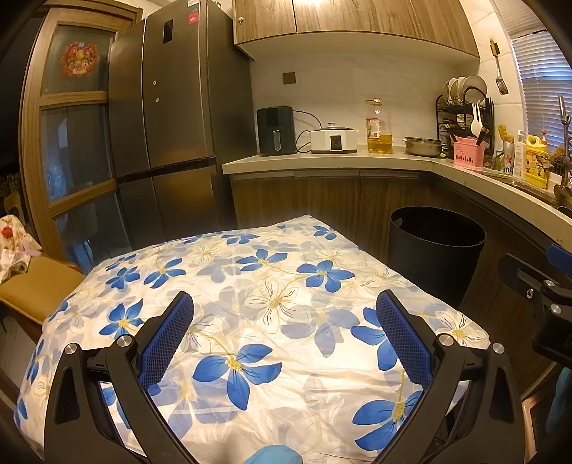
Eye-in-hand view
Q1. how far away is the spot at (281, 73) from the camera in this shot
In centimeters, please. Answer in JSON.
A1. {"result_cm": 123.8}

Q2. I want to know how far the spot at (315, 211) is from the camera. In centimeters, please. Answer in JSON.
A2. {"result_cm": 102.7}

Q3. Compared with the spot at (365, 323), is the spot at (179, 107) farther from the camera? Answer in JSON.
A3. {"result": true}

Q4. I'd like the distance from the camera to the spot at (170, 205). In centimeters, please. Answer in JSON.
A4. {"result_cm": 101.3}

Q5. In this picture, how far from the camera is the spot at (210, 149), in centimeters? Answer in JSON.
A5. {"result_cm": 89.4}

